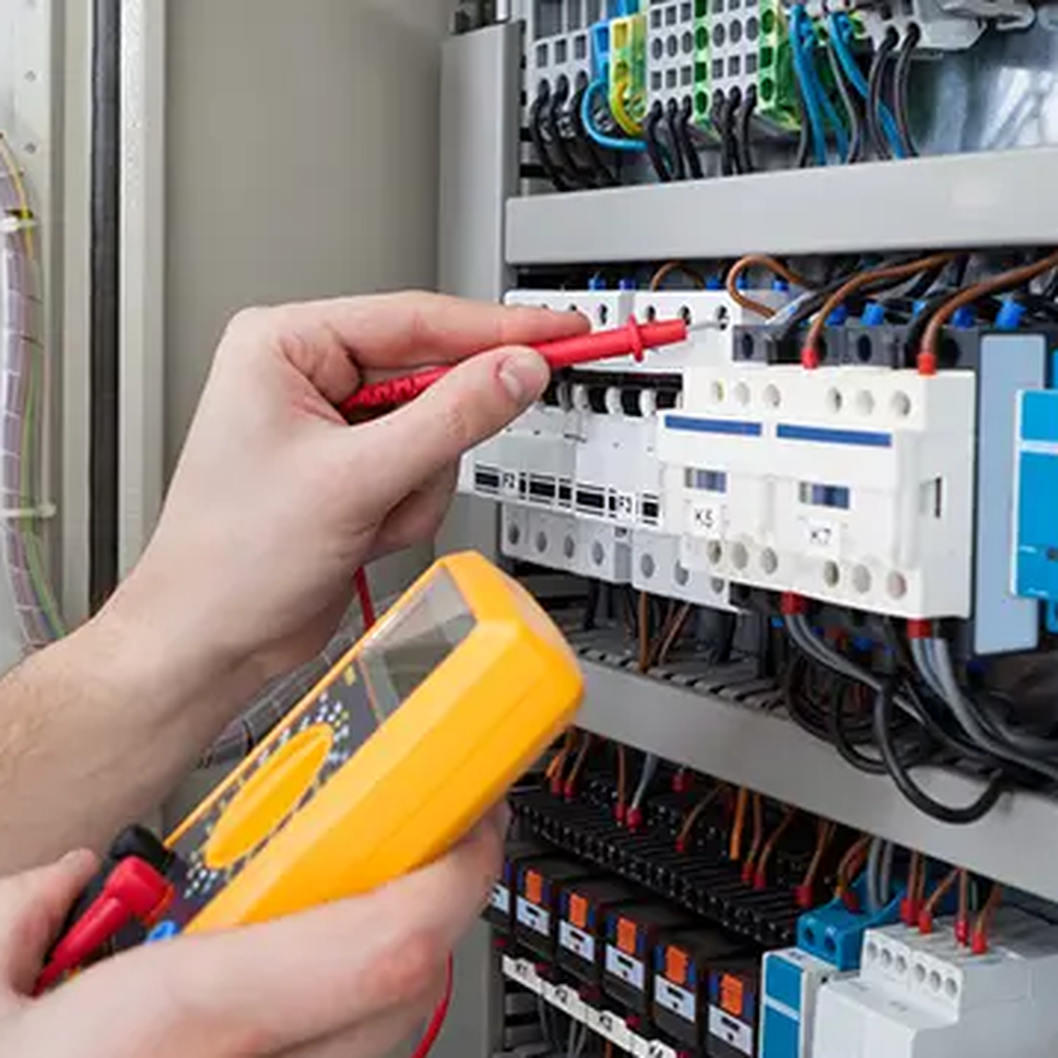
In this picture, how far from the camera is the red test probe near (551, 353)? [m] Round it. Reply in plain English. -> The red test probe near (551, 353) sits 0.99 m from the camera.
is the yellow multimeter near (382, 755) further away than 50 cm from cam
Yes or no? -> yes
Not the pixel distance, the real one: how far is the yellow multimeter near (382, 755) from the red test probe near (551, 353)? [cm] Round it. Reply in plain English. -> The segment joining the yellow multimeter near (382, 755) and the red test probe near (551, 353) has a length of 28 cm.
